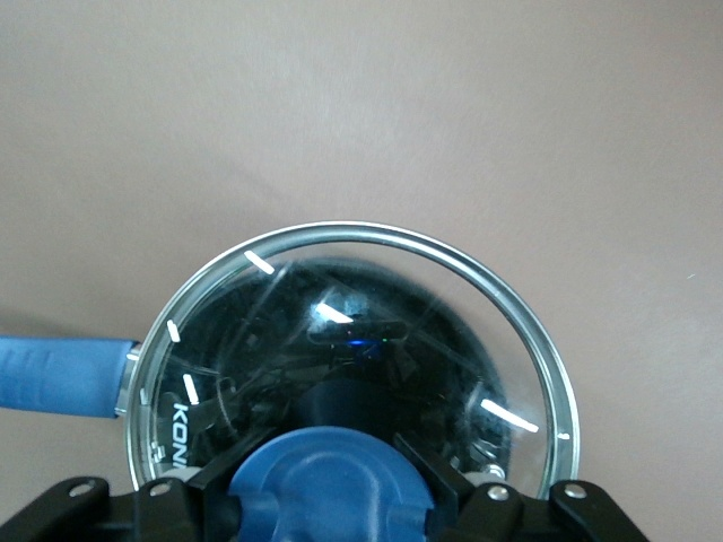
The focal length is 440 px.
Where along the depth axis is the spot at pixel column 104, row 510, counting from the camera?
10.1 cm
checking depth order, the spot at pixel column 196, row 401 or the spot at pixel column 690, row 167 nearer the camera?
the spot at pixel column 196, row 401
More than 40 cm between the camera and the spot at pixel column 603, row 435? Write 1 for yes and 0 for no.
0
